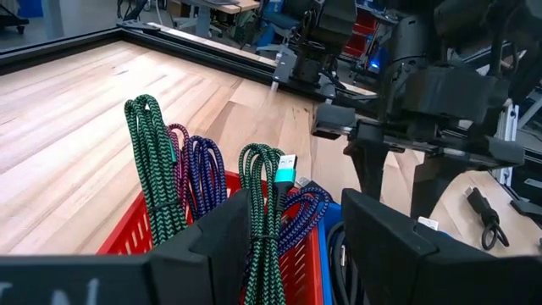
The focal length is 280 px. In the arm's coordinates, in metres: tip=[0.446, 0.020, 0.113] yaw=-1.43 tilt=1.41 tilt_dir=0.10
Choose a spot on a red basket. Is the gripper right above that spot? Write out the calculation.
Red basket: at (129, 241)
Going straight down, the gripper lands at: (259, 294)
Error right in the picture ≈ -0.075 m
Error up in the picture ≈ 0.022 m
Picture right, in the arm's axes = (cos(yaw), sin(yaw)) = (cos(-1.43), sin(-1.43)) = (0.140, -0.990)
Picture up, in the arm's axes = (-sin(yaw), cos(yaw)) = (0.990, 0.140)
Move = error right × picture right + error up × picture up = -0.075 × (0.140, -0.990) + 0.022 × (0.990, 0.140) = (0.011, 0.077) m
New position = tip + move = (0.446, 0.020) + (0.011, 0.077) = (0.457, 0.097) m
Length of the move = √(0.011² + 0.077²) = 0.078 m
Lined up (within 0.02 m)? 0.078 ≥ 0.02, so no
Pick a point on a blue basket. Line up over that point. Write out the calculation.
Blue basket: at (332, 217)
Going straight down, the gripper lands at: (259, 294)
Error right in the picture ≈ 0.051 m
Error up in the picture ≈ 0.068 m
Picture right, in the arm's axes = (cos(yaw), sin(yaw)) = (cos(-1.43), sin(-1.43)) = (0.140, -0.990)
Picture up, in the arm's axes = (-sin(yaw), cos(yaw)) = (0.990, 0.140)
Move = error right × picture right + error up × picture up = 0.051 × (0.140, -0.990) + 0.068 × (0.990, 0.140) = (0.074, -0.041) m
New position = tip + move = (0.446, 0.020) + (0.074, -0.041) = (0.520, -0.021) m
Length of the move = √(0.074² + (-0.041)²) = 0.085 m
Lined up before the move (within 0.02 m)? 0.085 ≥ 0.02, so no
